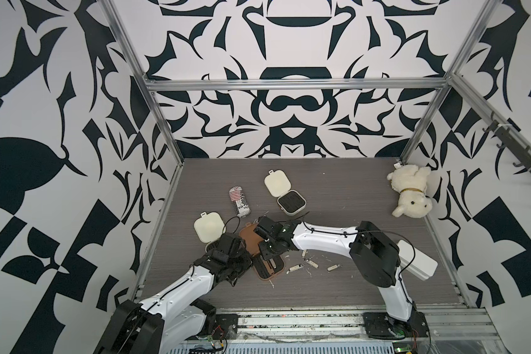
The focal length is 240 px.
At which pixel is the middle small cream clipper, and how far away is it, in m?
(315, 265), 0.880 m
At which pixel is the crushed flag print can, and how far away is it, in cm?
(242, 207), 100.0 cm
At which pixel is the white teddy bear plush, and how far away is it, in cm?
(410, 181), 103.0 cm
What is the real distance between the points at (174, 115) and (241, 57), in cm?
41.8
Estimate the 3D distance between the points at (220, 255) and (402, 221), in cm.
76.0
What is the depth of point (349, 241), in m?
0.532
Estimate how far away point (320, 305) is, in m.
0.805
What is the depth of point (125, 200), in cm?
86.6
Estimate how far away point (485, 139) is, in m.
0.781
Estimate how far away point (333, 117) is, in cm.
109.4
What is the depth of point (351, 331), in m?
0.754
